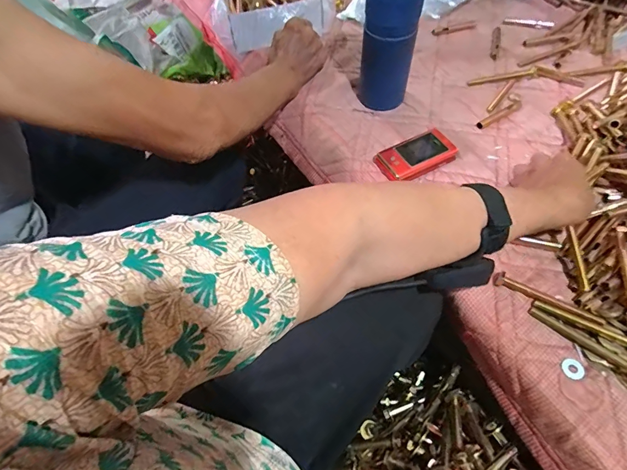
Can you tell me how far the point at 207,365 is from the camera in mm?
172

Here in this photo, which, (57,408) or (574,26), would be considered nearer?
(57,408)

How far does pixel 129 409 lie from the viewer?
0.471 feet

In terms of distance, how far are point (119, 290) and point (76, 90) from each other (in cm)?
25.7

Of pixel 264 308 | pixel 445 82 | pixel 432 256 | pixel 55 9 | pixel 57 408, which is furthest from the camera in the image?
pixel 55 9

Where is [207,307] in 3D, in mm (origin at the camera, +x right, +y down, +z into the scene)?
(-49, 33, 169)

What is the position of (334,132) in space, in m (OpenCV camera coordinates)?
(0.032, -0.157, 0.562)

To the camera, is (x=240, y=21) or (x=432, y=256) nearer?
(x=432, y=256)

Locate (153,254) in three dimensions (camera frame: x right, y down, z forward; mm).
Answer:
(-73, 9, 166)

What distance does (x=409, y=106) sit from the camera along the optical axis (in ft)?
1.922

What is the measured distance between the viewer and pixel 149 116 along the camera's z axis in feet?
1.208

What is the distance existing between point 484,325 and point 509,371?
0.051 metres

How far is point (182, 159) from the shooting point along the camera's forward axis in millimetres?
421

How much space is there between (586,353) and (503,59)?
20.23 inches

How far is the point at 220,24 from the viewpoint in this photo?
67.4 centimetres

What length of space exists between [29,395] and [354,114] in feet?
1.796

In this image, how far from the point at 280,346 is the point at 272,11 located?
56.6 centimetres

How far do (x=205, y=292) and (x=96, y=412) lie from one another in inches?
2.36

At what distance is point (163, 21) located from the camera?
158.6cm

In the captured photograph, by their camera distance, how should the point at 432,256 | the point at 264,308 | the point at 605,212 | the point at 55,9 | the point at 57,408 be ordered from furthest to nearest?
the point at 55,9, the point at 605,212, the point at 432,256, the point at 264,308, the point at 57,408

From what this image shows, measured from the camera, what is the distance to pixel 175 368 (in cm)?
15.7

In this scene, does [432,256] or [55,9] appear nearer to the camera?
[432,256]

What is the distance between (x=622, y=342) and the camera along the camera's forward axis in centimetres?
35.9
